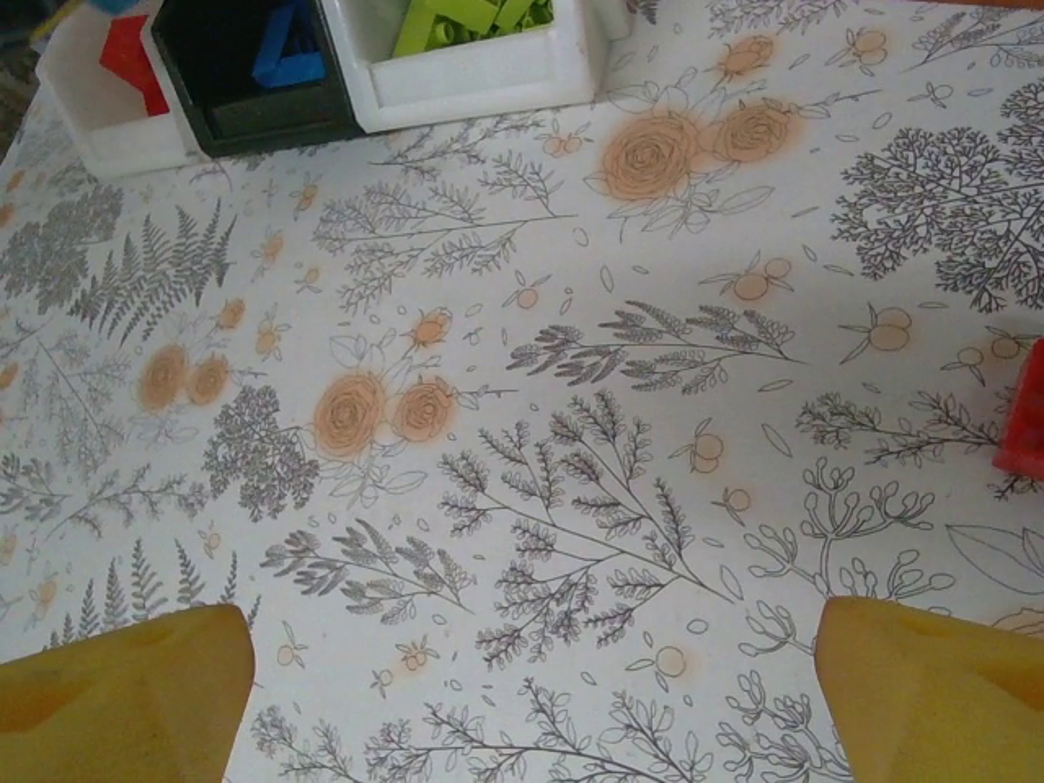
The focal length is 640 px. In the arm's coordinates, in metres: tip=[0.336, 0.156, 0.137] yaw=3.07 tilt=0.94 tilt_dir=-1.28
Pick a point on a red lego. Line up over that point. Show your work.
Red lego: at (1020, 455)
Going straight down, the gripper lands at: (706, 651)
Gap right in the image: about 0.089 m
Gap up in the image: about 0.042 m
Image right, in the arm's axes = (cos(yaw), sin(yaw)) = (cos(3.07), sin(3.07)) = (-0.997, 0.072)
Image up, in the arm's axes = (-sin(yaw), cos(yaw)) = (-0.072, -0.997)
Move = gap right * image right + gap up * image up = 0.089 * (-0.997, 0.072) + 0.042 * (-0.072, -0.997) = (-0.092, -0.035) m
Target = tip + move = (0.336, 0.156) + (-0.092, -0.035) = (0.244, 0.121) m
Distance to move = sqrt((-0.092)^2 + (-0.035)^2) = 0.098 m
Already lined up (within 0.02 m)? 0.098 >= 0.02, so no
